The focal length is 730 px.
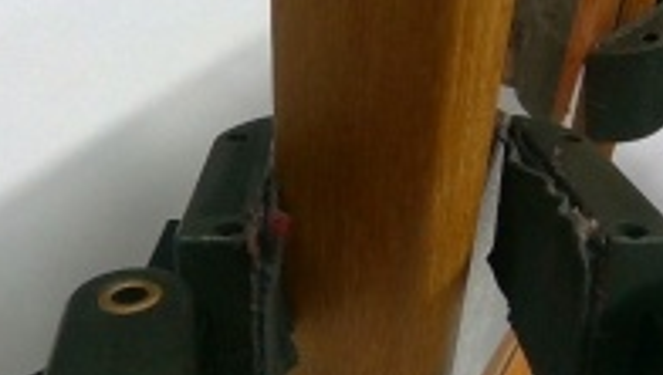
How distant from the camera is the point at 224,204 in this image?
0.084m

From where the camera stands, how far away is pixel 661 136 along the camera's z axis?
1.231ft

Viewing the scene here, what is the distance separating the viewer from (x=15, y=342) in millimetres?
201

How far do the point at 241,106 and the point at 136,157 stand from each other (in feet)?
0.169

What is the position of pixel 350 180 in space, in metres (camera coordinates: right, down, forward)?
(0.002, -0.001, 0.082)

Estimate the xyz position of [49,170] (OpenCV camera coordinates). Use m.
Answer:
(-0.094, -0.006, 0.242)

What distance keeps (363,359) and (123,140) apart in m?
0.190

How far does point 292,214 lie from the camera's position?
0.089 meters

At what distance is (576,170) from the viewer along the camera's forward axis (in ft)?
0.292

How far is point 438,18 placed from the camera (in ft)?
0.223

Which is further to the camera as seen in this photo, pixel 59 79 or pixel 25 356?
pixel 59 79

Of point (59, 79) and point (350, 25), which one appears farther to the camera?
point (59, 79)

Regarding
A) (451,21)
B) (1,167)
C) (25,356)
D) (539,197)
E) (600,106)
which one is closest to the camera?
(451,21)

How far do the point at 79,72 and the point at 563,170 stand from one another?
0.227 meters

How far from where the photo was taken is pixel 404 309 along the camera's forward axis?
8.6 centimetres

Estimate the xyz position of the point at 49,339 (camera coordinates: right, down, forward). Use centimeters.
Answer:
(-7.9, 4.2, 20.5)

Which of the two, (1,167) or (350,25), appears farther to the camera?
(1,167)

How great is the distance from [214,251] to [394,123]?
0.076ft

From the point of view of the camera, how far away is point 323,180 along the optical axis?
0.276 feet

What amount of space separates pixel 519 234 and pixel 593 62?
0.073 metres

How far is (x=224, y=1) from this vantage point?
0.333m

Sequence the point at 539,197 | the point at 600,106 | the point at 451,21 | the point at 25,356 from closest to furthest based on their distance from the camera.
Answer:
the point at 451,21
the point at 539,197
the point at 600,106
the point at 25,356
